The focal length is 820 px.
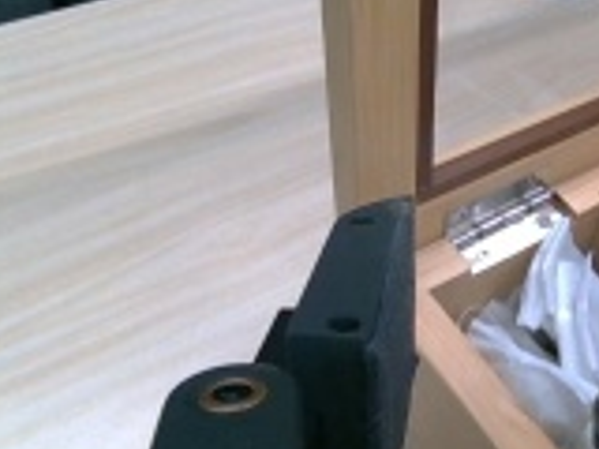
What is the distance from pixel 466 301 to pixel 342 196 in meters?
0.045

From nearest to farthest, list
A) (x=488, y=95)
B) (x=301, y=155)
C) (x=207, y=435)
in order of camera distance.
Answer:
(x=207, y=435) → (x=488, y=95) → (x=301, y=155)

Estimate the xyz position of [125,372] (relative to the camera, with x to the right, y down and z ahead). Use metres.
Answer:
(-0.056, 0.050, 0.291)

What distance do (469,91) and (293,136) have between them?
152 millimetres

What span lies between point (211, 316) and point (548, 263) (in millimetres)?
134

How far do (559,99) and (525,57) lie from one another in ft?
0.062

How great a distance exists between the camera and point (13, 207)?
1.129ft

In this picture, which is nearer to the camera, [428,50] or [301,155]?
[428,50]

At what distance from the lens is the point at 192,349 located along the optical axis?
0.296 m

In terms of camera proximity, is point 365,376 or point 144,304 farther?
point 144,304

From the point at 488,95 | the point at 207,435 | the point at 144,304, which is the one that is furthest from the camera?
the point at 144,304

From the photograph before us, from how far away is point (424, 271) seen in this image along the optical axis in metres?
0.219

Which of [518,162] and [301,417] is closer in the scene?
[301,417]

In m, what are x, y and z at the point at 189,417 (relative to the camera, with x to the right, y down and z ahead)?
(-0.009, 0.016, 0.071)

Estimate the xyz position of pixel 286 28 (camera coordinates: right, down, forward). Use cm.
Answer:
(-0.5, -9.9, 42.1)

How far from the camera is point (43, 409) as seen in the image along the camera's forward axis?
28.3 centimetres

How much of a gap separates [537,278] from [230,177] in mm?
166

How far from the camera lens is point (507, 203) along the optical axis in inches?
9.12

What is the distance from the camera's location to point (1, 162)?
36.1 cm

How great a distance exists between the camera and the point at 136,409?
0.282 meters

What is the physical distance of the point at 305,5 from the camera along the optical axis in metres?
0.434

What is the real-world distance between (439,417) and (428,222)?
0.173 ft

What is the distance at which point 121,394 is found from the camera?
28.6 centimetres
